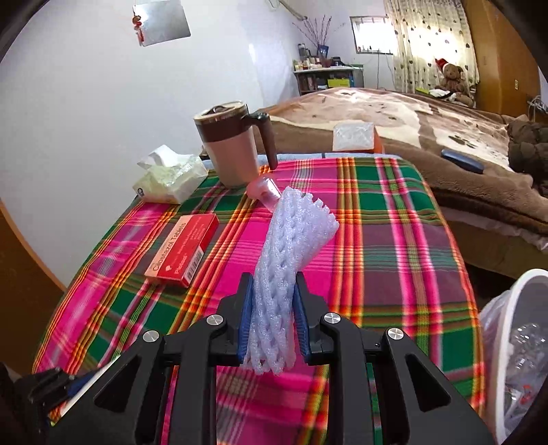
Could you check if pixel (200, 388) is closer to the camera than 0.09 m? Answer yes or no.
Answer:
yes
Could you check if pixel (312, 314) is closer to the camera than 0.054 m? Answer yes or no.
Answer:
no
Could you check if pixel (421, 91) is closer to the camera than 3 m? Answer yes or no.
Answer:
yes
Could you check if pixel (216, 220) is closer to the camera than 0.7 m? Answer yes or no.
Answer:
yes
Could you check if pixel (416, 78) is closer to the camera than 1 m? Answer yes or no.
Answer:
no
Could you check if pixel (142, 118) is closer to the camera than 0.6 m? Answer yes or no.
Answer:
no
